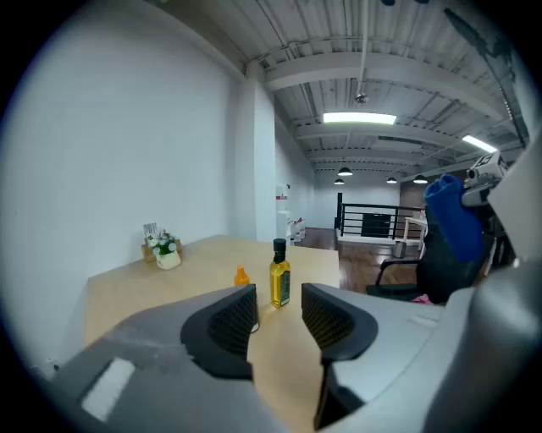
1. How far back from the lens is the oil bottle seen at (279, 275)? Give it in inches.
About 12.2in from the camera.
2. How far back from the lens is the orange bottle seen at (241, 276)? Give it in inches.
Around 9.9in.
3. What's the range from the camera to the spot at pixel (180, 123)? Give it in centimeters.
67.5cm or so.
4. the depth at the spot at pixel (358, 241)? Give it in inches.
The camera is 111.5in from the spot at pixel (358, 241).
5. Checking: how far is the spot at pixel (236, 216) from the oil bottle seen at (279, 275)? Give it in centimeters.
approx 114.5cm
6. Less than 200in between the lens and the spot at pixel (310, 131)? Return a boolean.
True
